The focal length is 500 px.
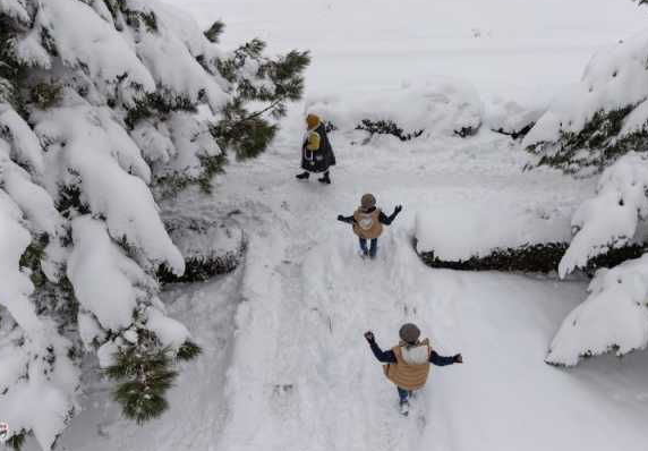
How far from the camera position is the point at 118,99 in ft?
18.7

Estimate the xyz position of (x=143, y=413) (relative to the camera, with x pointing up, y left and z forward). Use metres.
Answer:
(-1.71, 1.65, 4.55)

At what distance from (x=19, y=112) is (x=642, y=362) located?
26.4 feet

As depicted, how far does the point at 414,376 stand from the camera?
19.1 ft

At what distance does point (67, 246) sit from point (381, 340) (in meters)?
4.23

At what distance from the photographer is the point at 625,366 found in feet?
21.8

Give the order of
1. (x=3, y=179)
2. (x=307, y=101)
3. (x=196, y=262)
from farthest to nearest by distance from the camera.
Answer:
(x=307, y=101), (x=196, y=262), (x=3, y=179)

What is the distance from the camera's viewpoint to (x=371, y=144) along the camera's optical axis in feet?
35.7

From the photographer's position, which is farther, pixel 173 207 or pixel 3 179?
pixel 173 207

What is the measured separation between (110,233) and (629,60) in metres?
6.52

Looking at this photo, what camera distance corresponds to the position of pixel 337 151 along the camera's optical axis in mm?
10768

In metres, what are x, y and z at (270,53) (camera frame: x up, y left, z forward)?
(4.92, 1.55, 14.55)

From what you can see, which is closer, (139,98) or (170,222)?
(139,98)

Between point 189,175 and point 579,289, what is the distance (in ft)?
19.4

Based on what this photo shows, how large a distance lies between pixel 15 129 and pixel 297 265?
15.8 ft

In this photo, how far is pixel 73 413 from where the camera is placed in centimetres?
520

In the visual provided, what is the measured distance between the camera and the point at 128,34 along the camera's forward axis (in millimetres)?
5870

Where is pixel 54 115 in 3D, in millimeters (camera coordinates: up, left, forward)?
(1128, 2751, 5140)

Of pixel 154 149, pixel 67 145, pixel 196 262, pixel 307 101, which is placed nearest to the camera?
pixel 67 145

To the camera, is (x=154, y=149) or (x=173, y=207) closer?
(x=154, y=149)

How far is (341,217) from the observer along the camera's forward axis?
7.88 m

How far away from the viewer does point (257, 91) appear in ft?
24.5

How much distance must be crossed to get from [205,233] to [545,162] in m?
5.35
